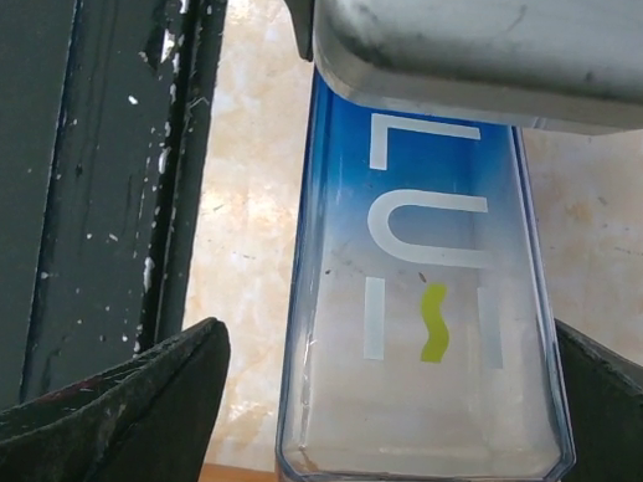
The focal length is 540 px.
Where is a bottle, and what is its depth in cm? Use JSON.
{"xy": [426, 422], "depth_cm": 10.5}
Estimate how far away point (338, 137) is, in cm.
13.4
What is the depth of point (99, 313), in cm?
29.7
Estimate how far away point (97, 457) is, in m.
0.081
